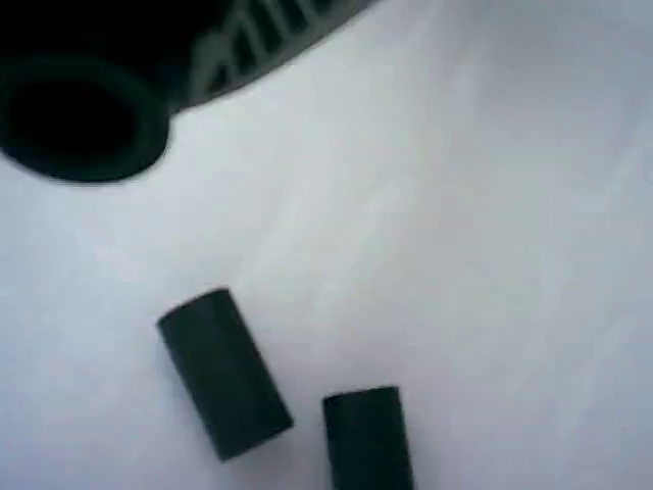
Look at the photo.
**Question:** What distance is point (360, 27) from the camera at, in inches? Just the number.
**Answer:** 9.4

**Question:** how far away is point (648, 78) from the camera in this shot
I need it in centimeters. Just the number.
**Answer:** 24.9

